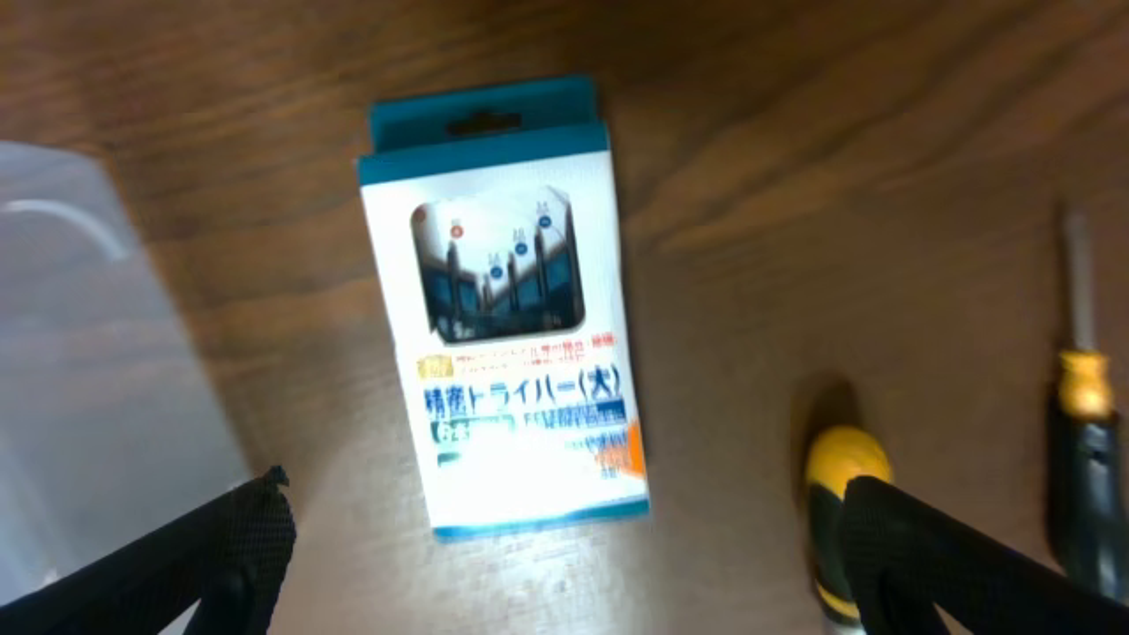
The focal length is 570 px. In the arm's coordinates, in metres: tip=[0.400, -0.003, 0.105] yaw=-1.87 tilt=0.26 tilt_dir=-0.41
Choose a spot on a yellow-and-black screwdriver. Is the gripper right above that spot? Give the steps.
Yellow-and-black screwdriver: pixel (1087, 528)
Where the gripper would land: (552, 376)
Gap right in the picture ≈ 0.197 m
Gap up in the picture ≈ -0.062 m
Picture right, in the arm's axes = (cos(yaw), sin(yaw)) = (cos(-1.87), sin(-1.87)) = (-0.295, -0.956)
Picture up, in the arm's axes = (-sin(yaw), cos(yaw)) = (0.956, -0.295)
Move = gap right * picture right + gap up * picture up = 0.197 * (-0.295, -0.956) + (-0.062) * (0.956, -0.295) = (-0.117, -0.170) m
Goal = tip + move = (0.400, -0.003) + (-0.117, -0.170) = (0.283, -0.173) m
Distance to move = sqrt((-0.117)^2 + (-0.170)^2) = 0.206 m
Lined up (within 0.02 m)? 0.206 >= 0.02, so no
